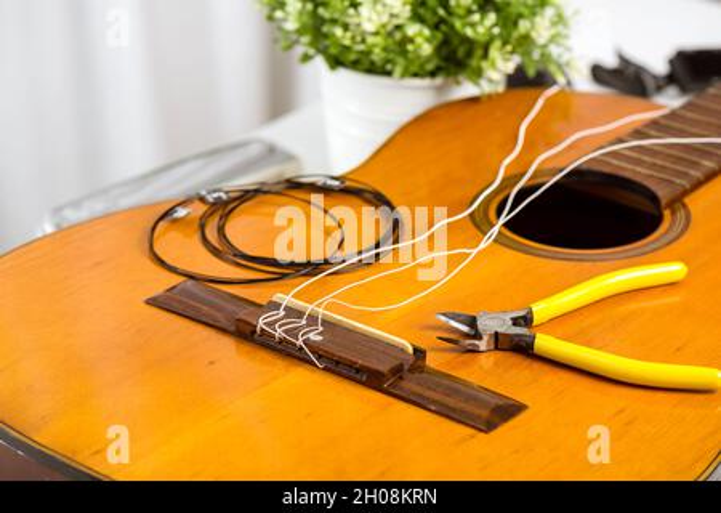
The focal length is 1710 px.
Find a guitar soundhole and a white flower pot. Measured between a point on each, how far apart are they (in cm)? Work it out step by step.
Guitar soundhole: pixel (584, 217), depth ≈ 96.1 cm
White flower pot: pixel (375, 109), depth ≈ 106.0 cm
Difference across the image ≈ 13.5 cm
Depth difference = 106.0 - 96.1 = 9.9 cm
Distance = √(difference across the image² + depth difference²) = √(13.5² + 9.9²) = 16.7 cm
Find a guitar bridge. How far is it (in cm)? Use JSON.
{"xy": [348, 355], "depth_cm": 77.0}
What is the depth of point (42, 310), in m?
0.82
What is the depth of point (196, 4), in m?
1.41
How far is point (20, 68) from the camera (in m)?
1.27
